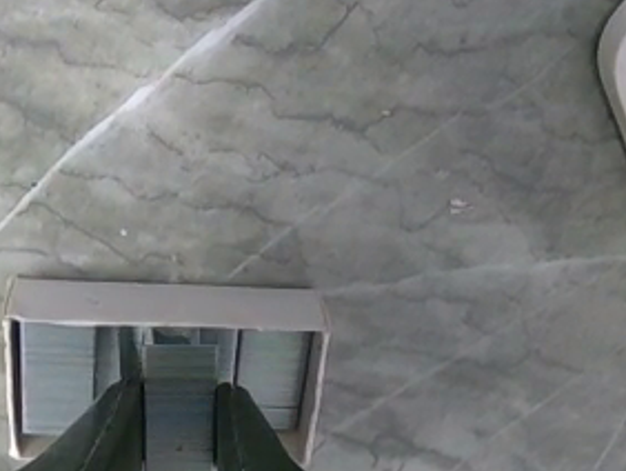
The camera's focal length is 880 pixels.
Give me the depth of the small white staple box at <165, 303>. Give it in meters. Answer in a sentence. Relative to the camera, the small white staple box at <165, 303> sits at a depth of 0.146 m.
Give me the depth of the spot at pixel <47, 272>. Give it in meters. Answer in a sentence. Relative to the camera, the spot at pixel <47, 272> sits at a depth of 0.146 m.
Give me the depth of the spot at pixel <189, 407>. Give it in meters. Answer in a sentence. Relative to the camera, the spot at pixel <189, 407> sits at a depth of 0.147 m.
Give me the depth of the spot at pixel <72, 196>. Give it in meters. Answer in a sentence. Relative to the camera, the spot at pixel <72, 196> sits at a depth of 0.141 m.
Give me the depth of the spot at pixel <418, 381>. Give it in meters. Answer in a sentence. Relative to the camera, the spot at pixel <418, 381> sits at a depth of 0.168 m.
Give me the depth of the spot at pixel <445, 127>. Give it in meters. Answer in a sentence. Relative to the camera, the spot at pixel <445, 127> sits at a depth of 0.145 m.
Distance from camera to the spot at pixel <169, 105>: does it exceed 0.3 m? no
Q: distance between the small white staple box at <165, 303> and the spot at pixel <307, 432>? Give it in meters. Answer in a sentence. Going straight from the small white staple box at <165, 303> to the spot at pixel <307, 432> covers 0.035 m.
